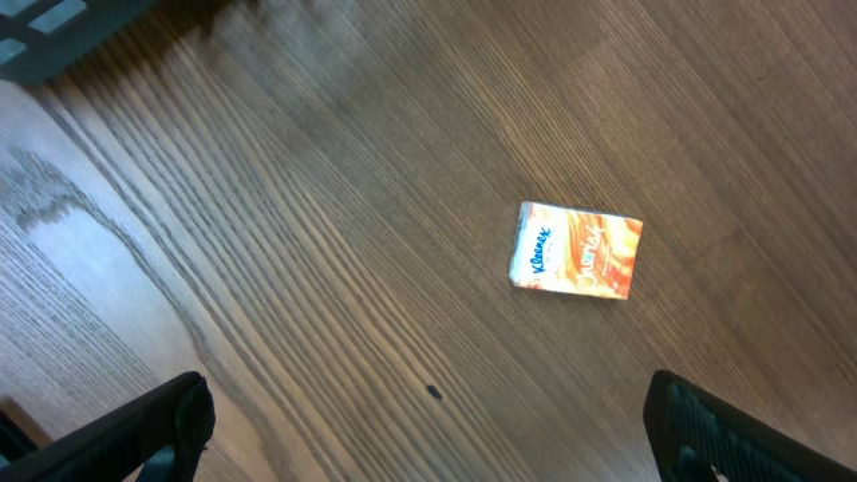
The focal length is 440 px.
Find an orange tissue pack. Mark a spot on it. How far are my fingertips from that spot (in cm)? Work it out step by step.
Where the fingertips would meet: pixel (425, 395), depth ≈ 9.5 cm
Orange tissue pack: pixel (576, 245), depth ≈ 26.3 cm
Ahead = object depth - fingertip depth = 26.3 - 9.5 = 16.8 cm
Right of the fingertips ≈ 9.0 cm
Down from the fingertips ≈ -3.1 cm
Distance = sqrt(ahead^2 + right^2 + down^2) = sqrt(16.8^2 + 9.0^2 + (-3.1)^2) = 19.3 cm
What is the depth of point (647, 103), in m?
0.293
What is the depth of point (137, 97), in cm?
26.5
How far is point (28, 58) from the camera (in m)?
0.231
